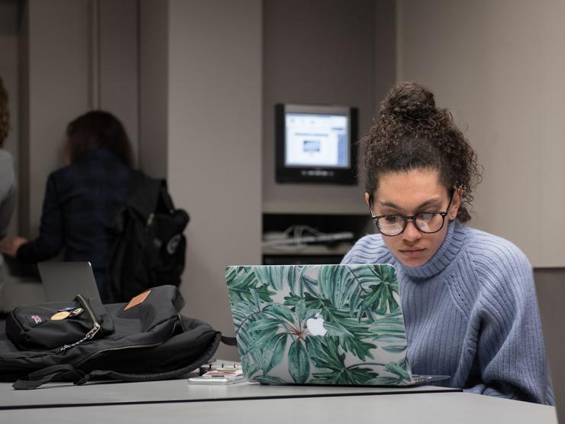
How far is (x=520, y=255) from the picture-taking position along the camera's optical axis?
1.85 m

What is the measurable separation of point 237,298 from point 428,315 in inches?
21.3

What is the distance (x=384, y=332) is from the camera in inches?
58.3

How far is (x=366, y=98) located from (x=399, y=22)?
580mm

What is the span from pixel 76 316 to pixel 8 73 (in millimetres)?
3086

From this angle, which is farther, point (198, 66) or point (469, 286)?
point (198, 66)

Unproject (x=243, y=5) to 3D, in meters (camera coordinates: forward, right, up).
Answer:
(4.27, -0.19, 1.00)

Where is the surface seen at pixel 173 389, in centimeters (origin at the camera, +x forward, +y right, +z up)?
(163, -20, -33)

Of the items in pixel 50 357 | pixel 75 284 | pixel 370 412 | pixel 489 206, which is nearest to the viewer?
pixel 370 412

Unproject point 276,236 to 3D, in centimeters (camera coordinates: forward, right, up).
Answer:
(447, -3, -12)

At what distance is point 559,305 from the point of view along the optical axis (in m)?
2.69

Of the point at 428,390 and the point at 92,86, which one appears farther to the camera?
the point at 92,86

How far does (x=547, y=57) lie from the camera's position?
3.05 metres

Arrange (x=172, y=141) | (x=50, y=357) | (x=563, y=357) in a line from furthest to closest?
(x=172, y=141), (x=563, y=357), (x=50, y=357)

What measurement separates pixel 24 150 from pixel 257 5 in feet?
4.55

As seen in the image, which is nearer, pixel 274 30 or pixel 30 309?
pixel 30 309

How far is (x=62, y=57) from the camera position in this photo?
4363 mm

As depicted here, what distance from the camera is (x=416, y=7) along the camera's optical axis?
4109mm

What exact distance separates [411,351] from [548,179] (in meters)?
1.34

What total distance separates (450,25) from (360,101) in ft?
3.40

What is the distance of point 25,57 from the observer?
4.41 meters

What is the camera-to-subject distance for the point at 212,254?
4.21m

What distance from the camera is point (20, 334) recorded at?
72.7 inches
